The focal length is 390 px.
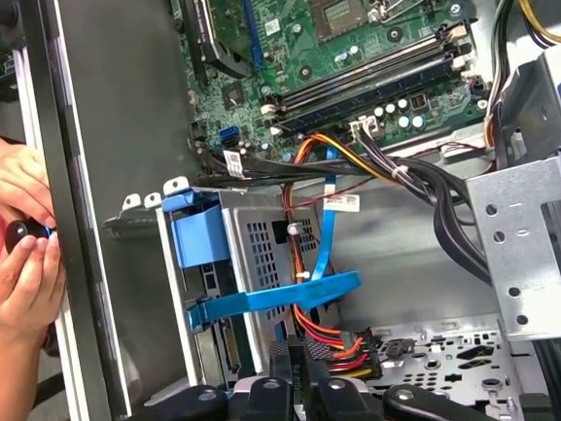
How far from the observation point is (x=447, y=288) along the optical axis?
0.300 metres

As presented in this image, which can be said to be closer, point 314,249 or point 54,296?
point 314,249

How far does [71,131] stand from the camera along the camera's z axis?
23.1 centimetres

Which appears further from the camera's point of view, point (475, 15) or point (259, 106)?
point (259, 106)

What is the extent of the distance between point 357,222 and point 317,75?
0.422 feet

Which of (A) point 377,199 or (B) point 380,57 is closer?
(B) point 380,57

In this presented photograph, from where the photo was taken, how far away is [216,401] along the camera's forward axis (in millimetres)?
99

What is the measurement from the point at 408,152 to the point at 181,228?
0.185 metres

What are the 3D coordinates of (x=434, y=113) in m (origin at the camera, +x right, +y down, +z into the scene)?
(0.113, -0.072, 0.286)

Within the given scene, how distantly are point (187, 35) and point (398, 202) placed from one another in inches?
10.13

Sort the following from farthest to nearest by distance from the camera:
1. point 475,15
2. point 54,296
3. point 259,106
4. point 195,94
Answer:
point 54,296 → point 195,94 → point 259,106 → point 475,15

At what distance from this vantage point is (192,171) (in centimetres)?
35.2

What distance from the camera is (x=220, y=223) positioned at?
212 millimetres

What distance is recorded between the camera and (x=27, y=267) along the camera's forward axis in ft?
1.444

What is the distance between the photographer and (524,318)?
0.138 meters

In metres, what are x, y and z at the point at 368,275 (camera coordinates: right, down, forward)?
(0.075, 0.055, 0.327)

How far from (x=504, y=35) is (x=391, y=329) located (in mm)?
233

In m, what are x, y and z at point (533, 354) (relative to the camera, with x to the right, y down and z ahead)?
(0.142, 0.081, 0.217)

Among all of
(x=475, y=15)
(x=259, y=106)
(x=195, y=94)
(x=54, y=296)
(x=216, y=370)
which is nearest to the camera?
(x=216, y=370)

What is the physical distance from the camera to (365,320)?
1.082ft

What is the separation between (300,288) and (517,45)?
24.0 cm

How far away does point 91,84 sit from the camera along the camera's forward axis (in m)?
0.256

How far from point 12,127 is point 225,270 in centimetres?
208.6
